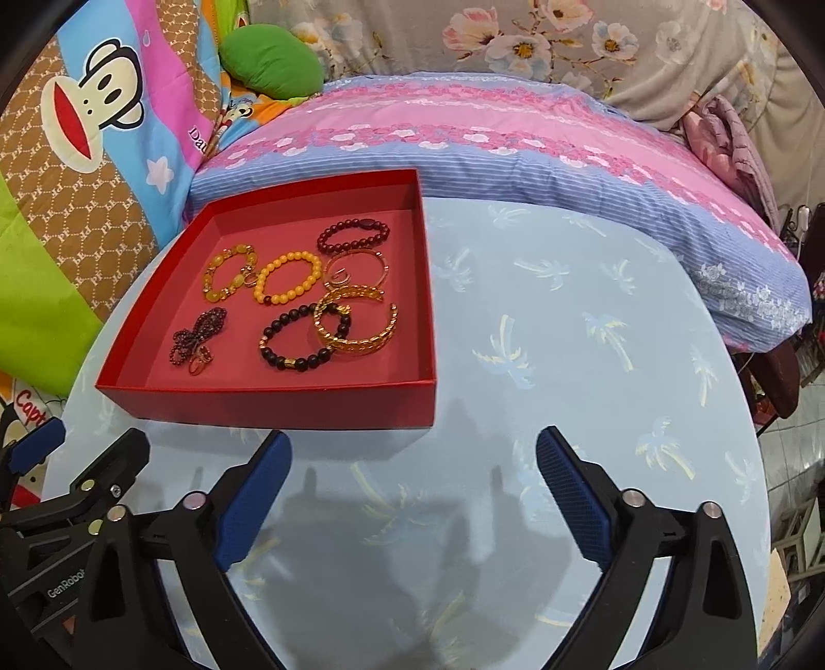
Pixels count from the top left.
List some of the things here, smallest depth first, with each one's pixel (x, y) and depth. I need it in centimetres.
- red box: [394, 386]; 13.6 cm
- gold bangle: [364, 346]; 20.1 cm
- black bead bracelet: [324, 354]; 20.1 cm
- black bead bracelet: [186, 342]; 21.1 cm
- gold bangle: [331, 282]; 24.6 cm
- gold bangle: [316, 274]; 25.2 cm
- gold bangle: [248, 270]; 26.4 cm
- dark red bead bracelet: [383, 230]; 28.2 cm
- pink blue blanket: [500, 137]; 38.9 cm

